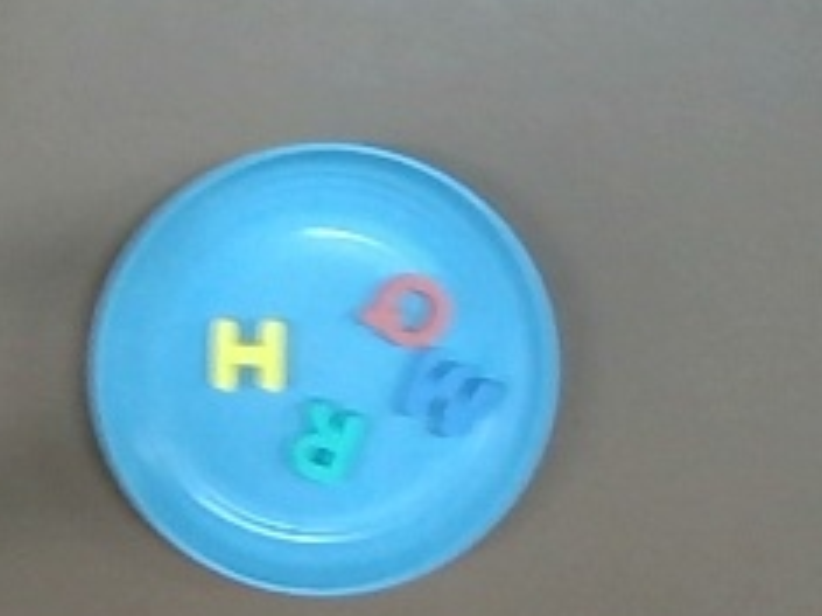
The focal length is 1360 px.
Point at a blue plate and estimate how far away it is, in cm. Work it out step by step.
Pixel: (190, 481)
Endpoints: (85, 371), (557, 371)
Apparent size = 557 - 85 = 472 px
Real size ≈ 20.1 cm
Depth = focal length · real size / apparent size = 1360 · 20.1 / 472 = 57.9 cm
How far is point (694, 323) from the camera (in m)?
0.60
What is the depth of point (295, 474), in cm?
60.0
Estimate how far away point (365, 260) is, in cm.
58.8
